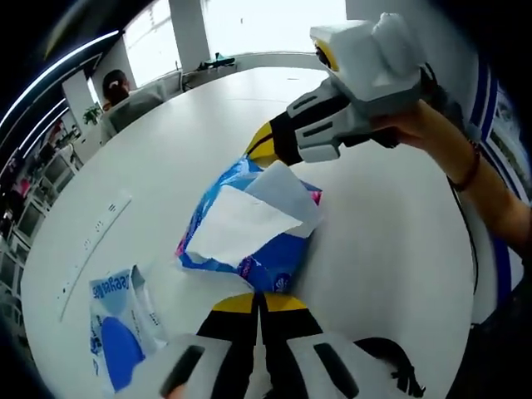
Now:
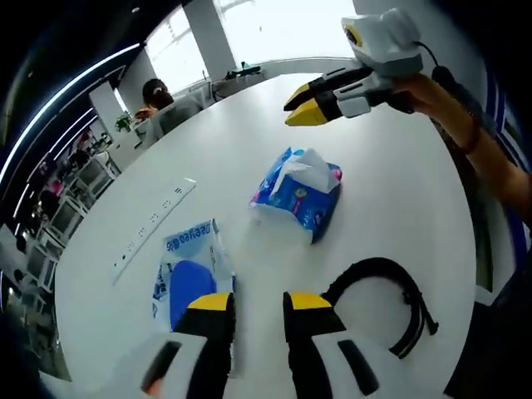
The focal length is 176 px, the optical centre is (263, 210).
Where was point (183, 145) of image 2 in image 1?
[131, 145]
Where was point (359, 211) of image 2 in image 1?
[344, 258]
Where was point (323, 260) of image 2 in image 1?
hidden
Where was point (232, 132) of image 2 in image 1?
[183, 129]
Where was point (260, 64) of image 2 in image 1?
[235, 56]
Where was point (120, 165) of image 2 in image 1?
[85, 161]
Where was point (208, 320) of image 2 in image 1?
on the gripper
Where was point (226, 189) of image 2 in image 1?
[159, 213]
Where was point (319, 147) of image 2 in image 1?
hidden
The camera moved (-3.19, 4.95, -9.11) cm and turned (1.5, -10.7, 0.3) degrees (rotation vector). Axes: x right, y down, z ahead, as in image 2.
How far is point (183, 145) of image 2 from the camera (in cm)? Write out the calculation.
Match in image 1: (131, 145)
Lens distortion: too large to triangulate
Estimated depth ≈ 55.6 cm
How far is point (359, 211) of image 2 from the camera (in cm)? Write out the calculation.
Match in image 1: (344, 258)
Lens distortion: too large to triangulate
Estimated depth ≈ 22.7 cm
